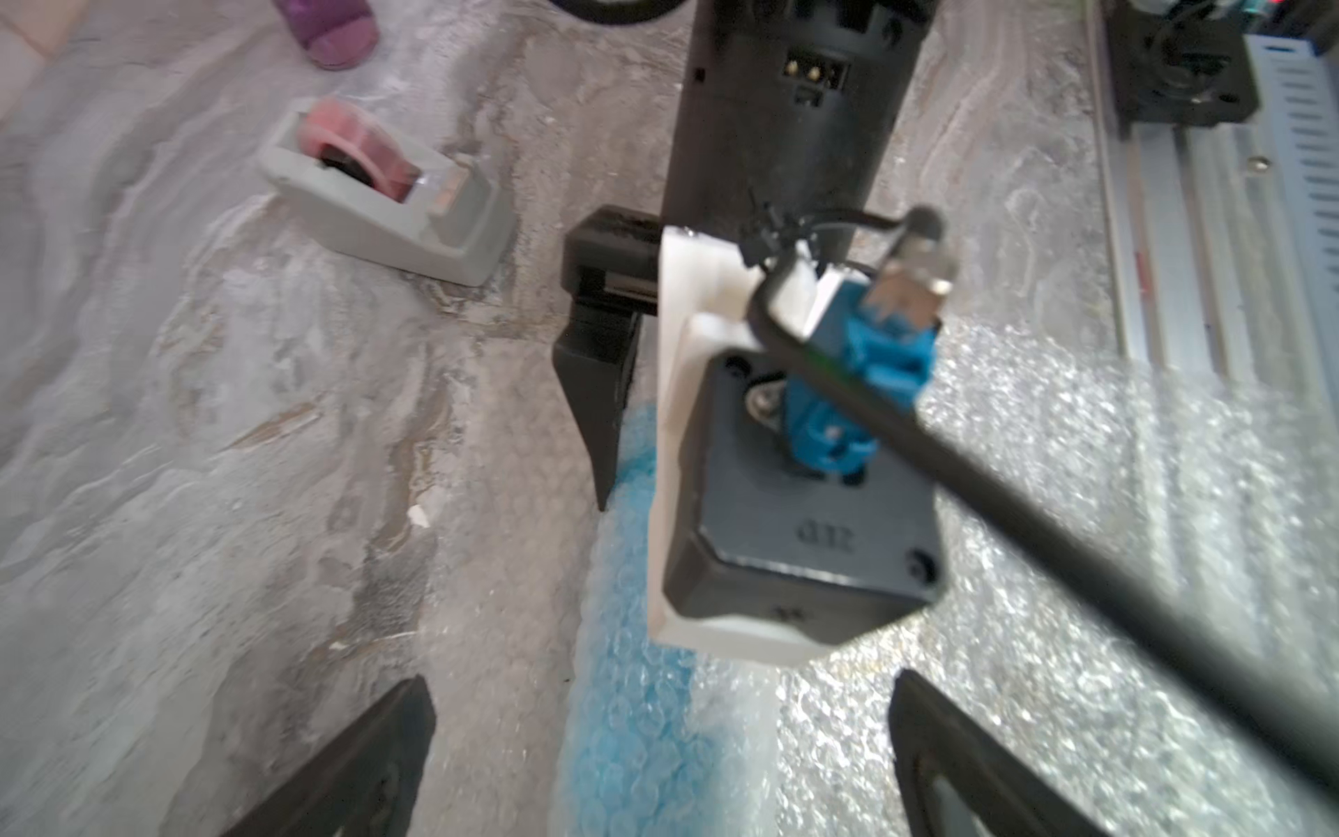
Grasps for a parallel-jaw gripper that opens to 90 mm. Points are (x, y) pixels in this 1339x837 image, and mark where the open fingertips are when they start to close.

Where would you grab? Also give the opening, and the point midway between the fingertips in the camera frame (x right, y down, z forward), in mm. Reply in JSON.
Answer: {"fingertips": [[322, 253], [406, 127]], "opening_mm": 83, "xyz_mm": [-156, -121, 252]}

